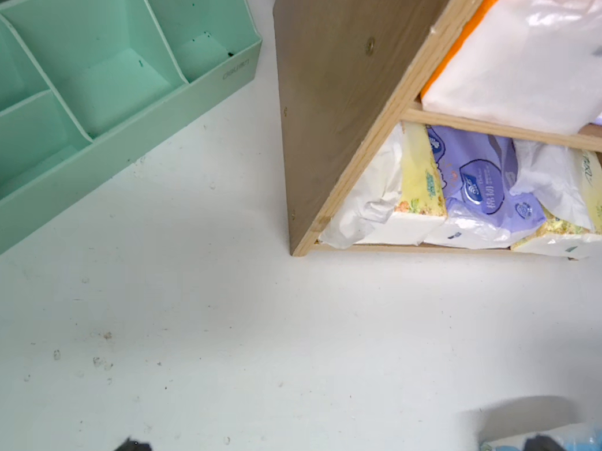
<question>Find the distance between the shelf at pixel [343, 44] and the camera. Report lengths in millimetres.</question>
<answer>~217 mm.</answer>
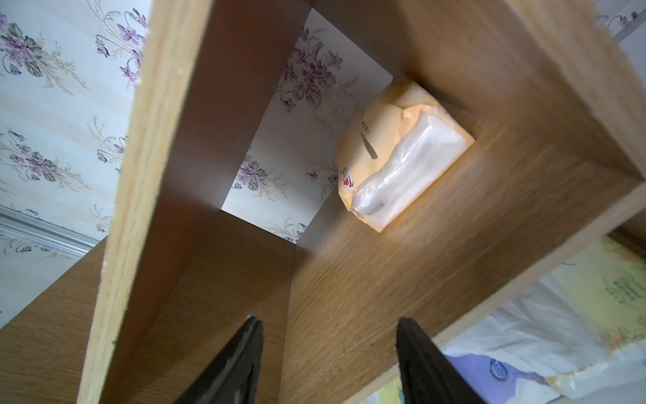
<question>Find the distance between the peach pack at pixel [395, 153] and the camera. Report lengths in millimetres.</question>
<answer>~160 mm.</answer>
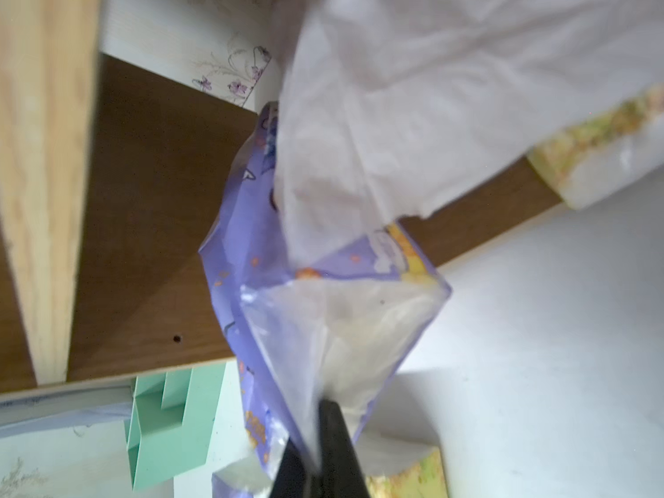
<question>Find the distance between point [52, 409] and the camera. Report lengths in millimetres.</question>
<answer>~333 mm.</answer>
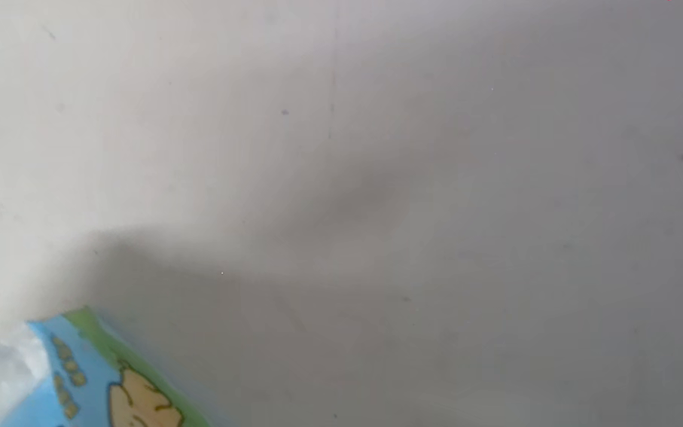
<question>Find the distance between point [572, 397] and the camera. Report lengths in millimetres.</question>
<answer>~147 mm.</answer>
